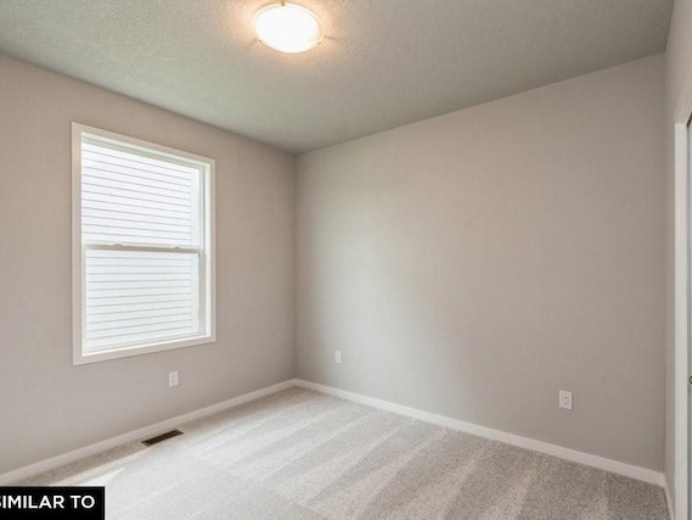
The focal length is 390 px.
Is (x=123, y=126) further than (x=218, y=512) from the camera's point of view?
Yes

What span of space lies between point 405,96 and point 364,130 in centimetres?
76

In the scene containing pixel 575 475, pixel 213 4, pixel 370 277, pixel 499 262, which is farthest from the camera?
pixel 370 277

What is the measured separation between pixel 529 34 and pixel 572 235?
125 centimetres

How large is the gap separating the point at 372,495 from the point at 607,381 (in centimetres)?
160

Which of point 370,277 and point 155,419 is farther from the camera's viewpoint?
point 370,277

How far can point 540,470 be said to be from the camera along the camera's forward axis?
2.42m

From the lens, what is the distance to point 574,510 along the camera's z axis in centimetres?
202

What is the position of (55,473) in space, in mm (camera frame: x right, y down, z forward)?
(-1799, 1318, 2437)

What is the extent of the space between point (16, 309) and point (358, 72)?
101 inches

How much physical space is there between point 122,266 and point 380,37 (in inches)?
94.4

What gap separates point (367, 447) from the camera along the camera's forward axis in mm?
2766

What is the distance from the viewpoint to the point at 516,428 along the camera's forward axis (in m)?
2.77

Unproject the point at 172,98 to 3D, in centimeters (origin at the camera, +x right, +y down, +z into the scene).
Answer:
(-128, -119, 289)

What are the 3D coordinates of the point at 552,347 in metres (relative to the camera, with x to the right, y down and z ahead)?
(1.40, 0.59, 2.62)

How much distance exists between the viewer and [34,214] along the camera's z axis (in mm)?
2458

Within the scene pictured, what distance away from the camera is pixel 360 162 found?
3725 mm

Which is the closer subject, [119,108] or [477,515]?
[477,515]

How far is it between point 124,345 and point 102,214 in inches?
38.4

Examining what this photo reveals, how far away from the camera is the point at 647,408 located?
7.48 ft

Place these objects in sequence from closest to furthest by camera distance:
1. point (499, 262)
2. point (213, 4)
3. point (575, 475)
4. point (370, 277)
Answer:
point (213, 4) < point (575, 475) < point (499, 262) < point (370, 277)

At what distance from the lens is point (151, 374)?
306 centimetres

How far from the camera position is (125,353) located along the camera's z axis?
289cm
